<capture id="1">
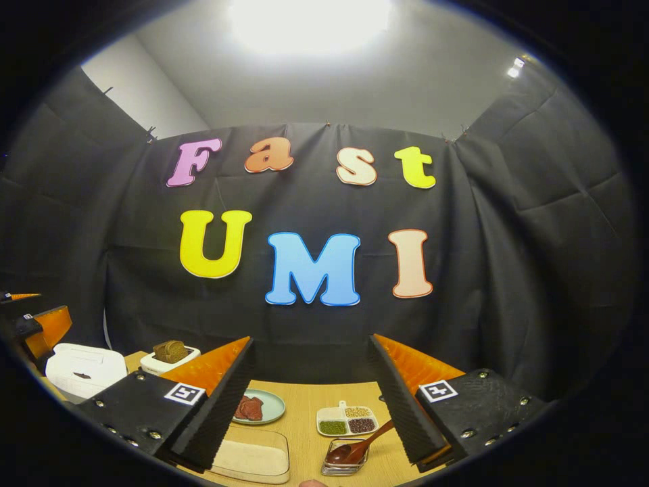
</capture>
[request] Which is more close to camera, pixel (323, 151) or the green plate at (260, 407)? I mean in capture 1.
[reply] The green plate at (260, 407).
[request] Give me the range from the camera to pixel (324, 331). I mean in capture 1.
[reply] 72.3 cm.
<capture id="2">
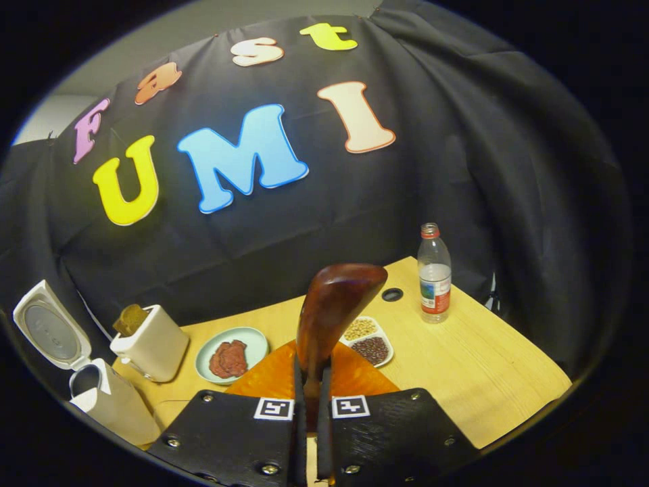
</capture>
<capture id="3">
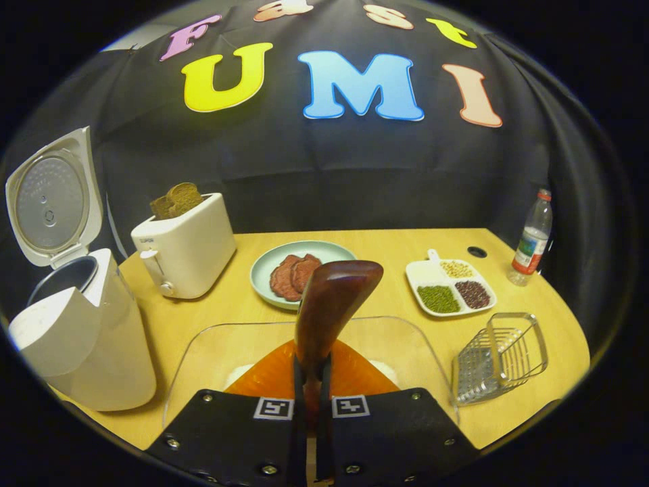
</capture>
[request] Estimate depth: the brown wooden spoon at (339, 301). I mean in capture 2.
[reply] 8.0 cm.
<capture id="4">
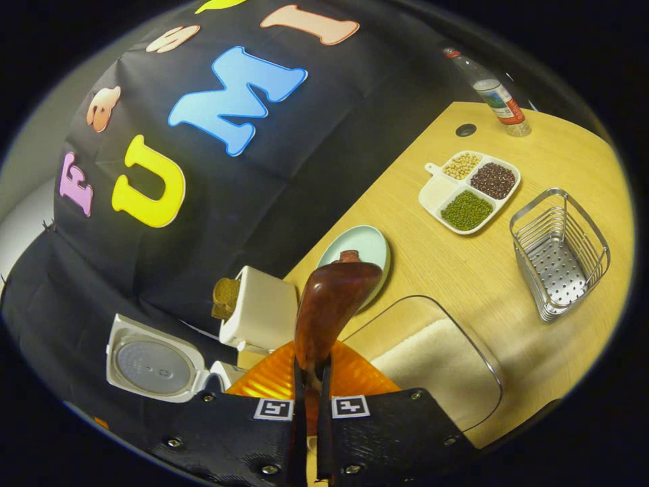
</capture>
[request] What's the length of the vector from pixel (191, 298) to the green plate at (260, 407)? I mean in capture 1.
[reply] 52.6 cm.
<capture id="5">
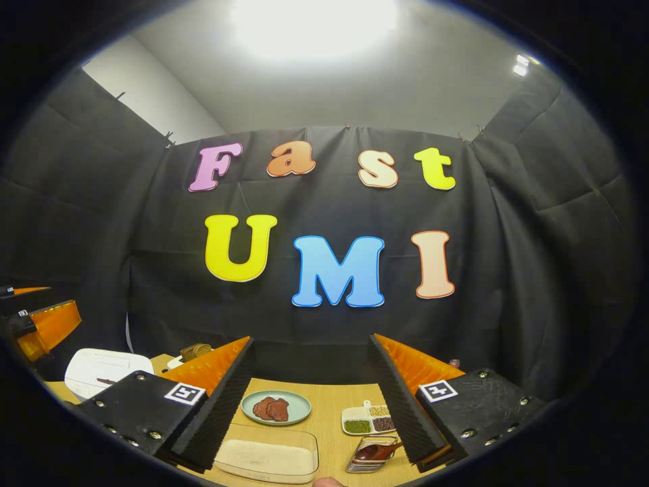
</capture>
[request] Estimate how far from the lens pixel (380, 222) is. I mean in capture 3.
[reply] 63.0 cm.
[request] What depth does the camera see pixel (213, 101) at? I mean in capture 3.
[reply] 43.7 cm.
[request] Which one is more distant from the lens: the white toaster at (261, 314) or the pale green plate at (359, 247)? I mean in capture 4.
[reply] The pale green plate.
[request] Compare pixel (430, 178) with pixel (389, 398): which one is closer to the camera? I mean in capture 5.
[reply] Pixel (389, 398).
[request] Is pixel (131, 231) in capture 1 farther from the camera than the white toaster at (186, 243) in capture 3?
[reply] Yep.
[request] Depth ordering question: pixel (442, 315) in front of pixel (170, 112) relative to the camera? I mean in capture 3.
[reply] Yep.
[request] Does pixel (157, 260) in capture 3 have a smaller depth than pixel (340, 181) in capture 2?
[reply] Yep.
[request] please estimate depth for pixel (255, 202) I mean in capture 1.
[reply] 82.2 cm.
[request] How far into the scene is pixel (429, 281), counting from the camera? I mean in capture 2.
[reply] 34.9 cm.
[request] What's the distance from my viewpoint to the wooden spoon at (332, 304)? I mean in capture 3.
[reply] 8.0 cm.
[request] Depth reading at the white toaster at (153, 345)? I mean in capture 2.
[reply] 33.7 cm.
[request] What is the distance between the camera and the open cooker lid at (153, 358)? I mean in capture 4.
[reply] 27.6 cm.
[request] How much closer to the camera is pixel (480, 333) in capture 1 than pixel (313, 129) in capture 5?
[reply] 36.0 cm.
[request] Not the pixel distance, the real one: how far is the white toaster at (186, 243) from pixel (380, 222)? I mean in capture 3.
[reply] 51.5 cm.
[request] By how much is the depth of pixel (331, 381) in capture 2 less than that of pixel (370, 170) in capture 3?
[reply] 47.0 cm.
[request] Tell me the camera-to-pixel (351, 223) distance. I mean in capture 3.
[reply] 63.5 cm.
